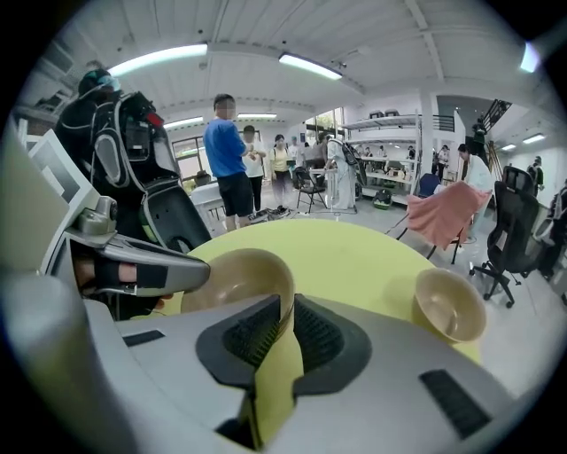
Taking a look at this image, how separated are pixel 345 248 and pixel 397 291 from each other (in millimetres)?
136

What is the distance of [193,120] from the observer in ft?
8.417

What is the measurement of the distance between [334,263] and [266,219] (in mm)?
2215

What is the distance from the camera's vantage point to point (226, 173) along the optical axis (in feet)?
3.753

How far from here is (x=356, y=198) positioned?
9.656ft

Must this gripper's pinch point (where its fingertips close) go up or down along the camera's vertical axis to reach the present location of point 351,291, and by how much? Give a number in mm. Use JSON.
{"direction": "down", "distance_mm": 46}

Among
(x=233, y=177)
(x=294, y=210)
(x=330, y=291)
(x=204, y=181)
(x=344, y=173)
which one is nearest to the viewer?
(x=330, y=291)

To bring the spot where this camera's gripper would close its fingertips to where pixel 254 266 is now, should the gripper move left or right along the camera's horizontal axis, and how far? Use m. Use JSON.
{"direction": "left", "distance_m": 0.030}

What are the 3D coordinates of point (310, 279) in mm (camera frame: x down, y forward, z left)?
(89, 225, -43)

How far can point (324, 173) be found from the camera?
8.309ft

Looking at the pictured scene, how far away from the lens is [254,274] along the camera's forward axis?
0.154 metres

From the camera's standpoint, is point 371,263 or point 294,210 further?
point 294,210

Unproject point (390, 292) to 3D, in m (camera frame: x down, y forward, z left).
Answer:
(0.100, 0.168, -0.165)

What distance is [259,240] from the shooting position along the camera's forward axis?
1.159 feet

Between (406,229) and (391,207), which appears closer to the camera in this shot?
(406,229)

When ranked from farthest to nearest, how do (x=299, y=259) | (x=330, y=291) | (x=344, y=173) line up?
(x=344, y=173) > (x=299, y=259) > (x=330, y=291)

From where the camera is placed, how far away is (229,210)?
53.09 inches

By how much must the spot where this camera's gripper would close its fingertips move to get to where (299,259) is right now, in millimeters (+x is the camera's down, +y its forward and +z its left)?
(10, 167, -35)

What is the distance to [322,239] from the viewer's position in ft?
1.060

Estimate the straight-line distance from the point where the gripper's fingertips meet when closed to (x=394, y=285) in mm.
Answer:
203

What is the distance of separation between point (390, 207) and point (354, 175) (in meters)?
1.150

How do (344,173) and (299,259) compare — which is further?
(344,173)

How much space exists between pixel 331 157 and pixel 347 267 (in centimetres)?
240.8

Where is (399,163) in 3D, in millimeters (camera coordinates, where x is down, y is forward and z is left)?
(-1622, 2544, -2813)

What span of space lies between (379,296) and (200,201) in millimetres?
1752

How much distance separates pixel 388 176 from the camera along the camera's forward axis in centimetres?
238.2

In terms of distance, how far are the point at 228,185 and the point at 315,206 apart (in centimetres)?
201.5
